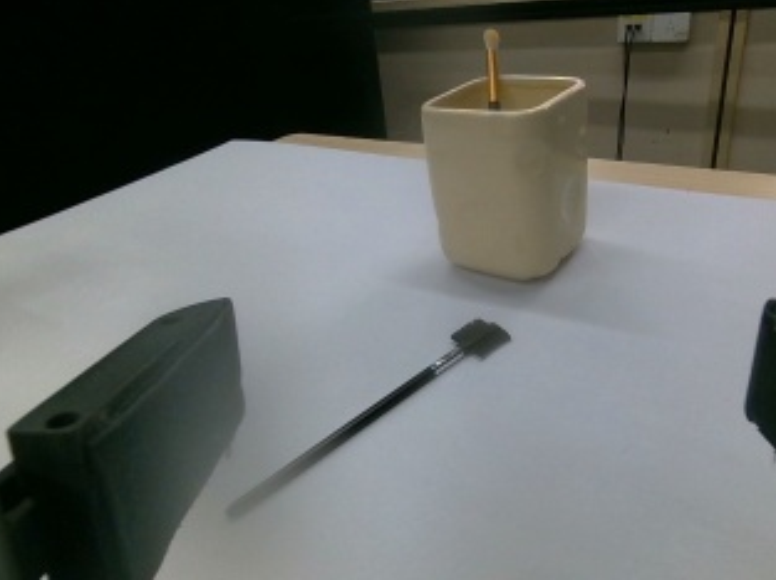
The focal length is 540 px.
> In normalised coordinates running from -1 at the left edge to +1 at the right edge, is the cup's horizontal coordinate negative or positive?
Positive.
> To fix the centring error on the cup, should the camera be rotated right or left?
Right.
